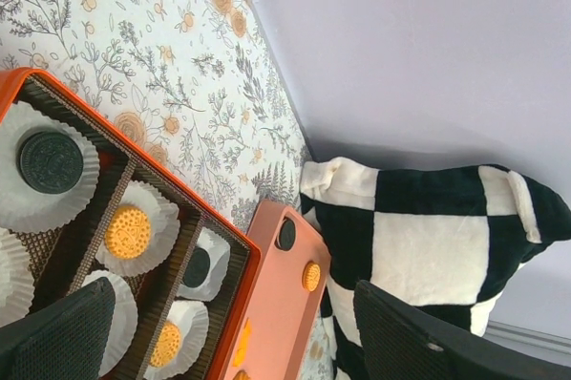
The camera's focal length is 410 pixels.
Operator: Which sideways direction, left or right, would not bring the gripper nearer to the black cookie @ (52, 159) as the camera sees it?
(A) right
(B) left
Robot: A
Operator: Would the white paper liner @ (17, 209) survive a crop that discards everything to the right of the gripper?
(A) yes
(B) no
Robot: A
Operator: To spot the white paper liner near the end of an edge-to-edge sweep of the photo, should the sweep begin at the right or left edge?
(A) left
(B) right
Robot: B
